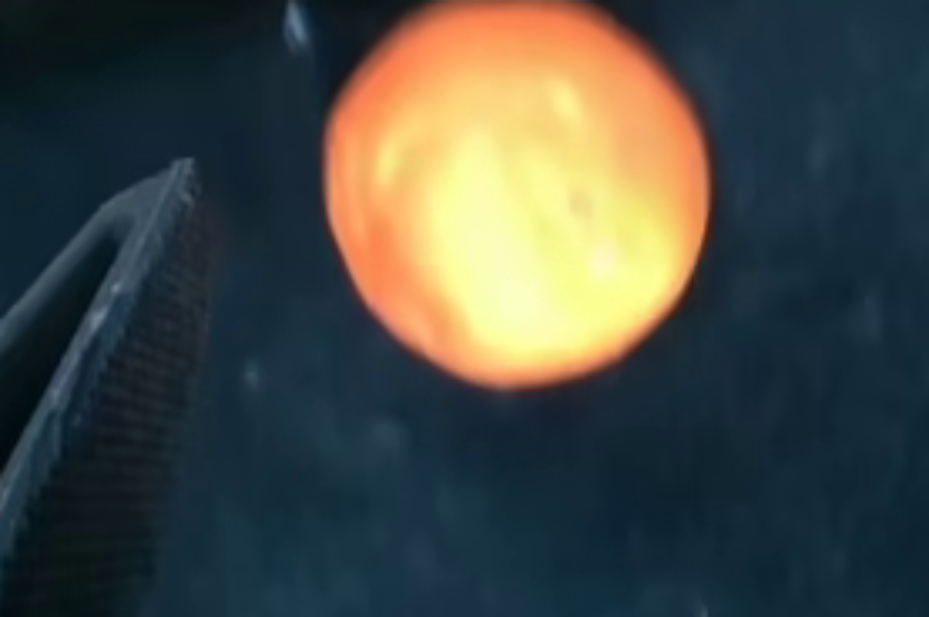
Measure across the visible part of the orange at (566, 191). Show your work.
True size: about 6.8 cm
Edges: (326, 191), (709, 191)
Size in the image = 709 - 326 = 383 px
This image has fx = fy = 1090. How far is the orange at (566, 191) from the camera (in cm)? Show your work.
Distance = focal length * true size / size in the image = 1090 * 6.8 / 383 = 19.4 cm
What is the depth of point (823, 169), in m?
0.261
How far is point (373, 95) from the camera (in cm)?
19.1
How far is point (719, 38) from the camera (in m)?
0.251
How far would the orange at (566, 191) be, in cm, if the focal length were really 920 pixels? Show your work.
Distance = focal length * true size / size in the image = 920 * 6.8 / 383 = 16.3 cm
